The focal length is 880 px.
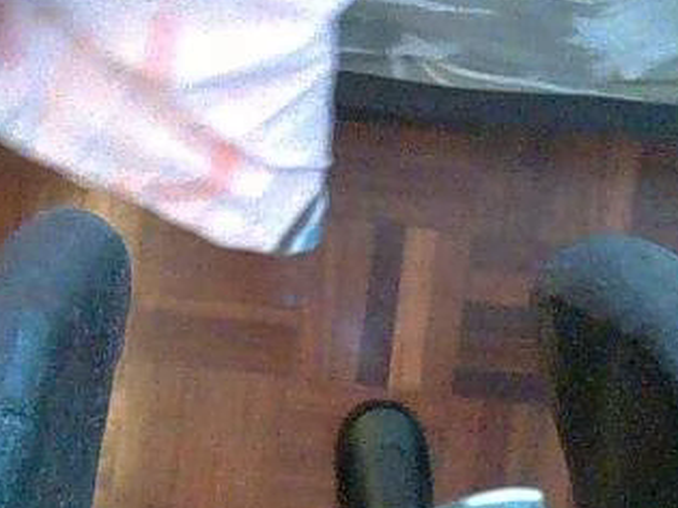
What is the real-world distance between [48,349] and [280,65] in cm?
22.7

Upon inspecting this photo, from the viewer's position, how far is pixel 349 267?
66.6 cm

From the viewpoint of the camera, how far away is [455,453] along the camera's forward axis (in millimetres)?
678

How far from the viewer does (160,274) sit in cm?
65.3

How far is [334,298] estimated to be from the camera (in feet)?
2.188

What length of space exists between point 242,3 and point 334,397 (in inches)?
17.69

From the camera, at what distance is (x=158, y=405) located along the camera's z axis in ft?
2.164

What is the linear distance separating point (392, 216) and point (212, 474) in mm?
241

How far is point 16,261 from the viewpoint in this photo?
86mm

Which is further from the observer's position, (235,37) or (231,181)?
(231,181)

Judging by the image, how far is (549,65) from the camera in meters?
0.420

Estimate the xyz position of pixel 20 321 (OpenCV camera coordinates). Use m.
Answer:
(-0.027, 0.006, 0.072)

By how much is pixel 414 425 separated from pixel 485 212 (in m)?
0.169

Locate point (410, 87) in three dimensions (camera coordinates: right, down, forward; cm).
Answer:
(3.7, -9.1, 47.6)

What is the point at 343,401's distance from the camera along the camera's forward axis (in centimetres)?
67.0

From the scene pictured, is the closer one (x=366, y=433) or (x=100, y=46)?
(x=100, y=46)

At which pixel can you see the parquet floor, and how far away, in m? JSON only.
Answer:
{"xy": [285, 358], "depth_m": 0.668}

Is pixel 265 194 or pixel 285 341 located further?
pixel 285 341
